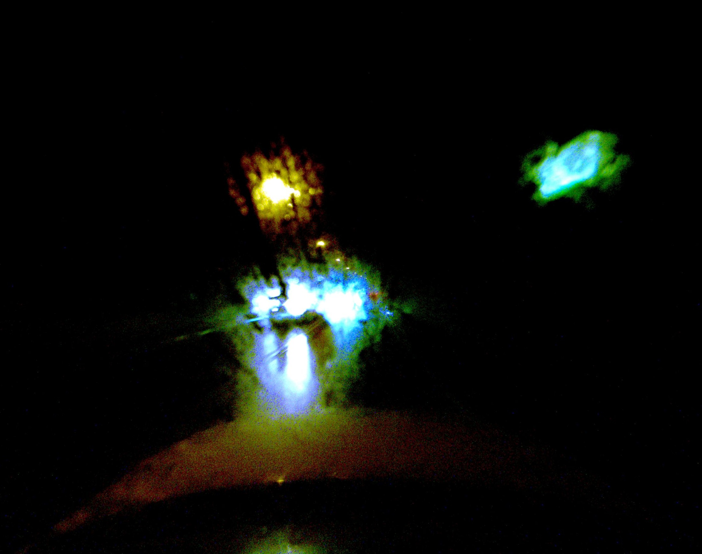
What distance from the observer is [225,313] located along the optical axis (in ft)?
55.5

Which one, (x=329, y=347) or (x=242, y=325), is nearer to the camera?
(x=329, y=347)

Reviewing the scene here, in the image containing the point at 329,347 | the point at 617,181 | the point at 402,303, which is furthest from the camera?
the point at 402,303

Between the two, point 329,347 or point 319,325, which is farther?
point 319,325

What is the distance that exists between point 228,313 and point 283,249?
25.1ft

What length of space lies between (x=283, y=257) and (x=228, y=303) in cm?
1015

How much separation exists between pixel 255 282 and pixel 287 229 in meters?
6.00

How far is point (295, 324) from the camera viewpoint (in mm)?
15799

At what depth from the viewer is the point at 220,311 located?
53.2 ft

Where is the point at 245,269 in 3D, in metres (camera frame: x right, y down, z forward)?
(-6.72, -0.46, 19.71)

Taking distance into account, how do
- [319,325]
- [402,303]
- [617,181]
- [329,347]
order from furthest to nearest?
[402,303]
[319,325]
[329,347]
[617,181]

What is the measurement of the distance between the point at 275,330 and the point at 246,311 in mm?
4426

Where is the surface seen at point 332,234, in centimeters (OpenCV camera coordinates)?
(-110, -252, 1888)

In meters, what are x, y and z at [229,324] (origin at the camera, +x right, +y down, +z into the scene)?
(-5.47, 2.13, 13.85)

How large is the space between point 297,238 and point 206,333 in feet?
31.3

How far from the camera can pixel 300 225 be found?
15.4 metres

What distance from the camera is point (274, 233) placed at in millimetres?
18009

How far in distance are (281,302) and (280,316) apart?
0.74 meters

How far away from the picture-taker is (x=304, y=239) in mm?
20364

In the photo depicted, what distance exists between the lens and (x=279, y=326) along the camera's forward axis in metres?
16.0

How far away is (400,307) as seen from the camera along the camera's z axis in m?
24.1

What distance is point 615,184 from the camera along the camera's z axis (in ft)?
12.1
